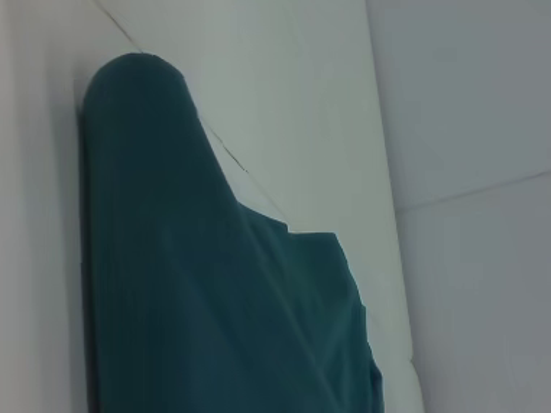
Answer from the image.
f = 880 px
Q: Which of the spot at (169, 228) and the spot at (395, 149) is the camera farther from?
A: The spot at (395, 149)
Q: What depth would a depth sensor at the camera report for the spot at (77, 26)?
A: 40.6 cm
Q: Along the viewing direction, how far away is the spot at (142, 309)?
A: 33.1 cm
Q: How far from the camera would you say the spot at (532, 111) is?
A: 100.8 cm
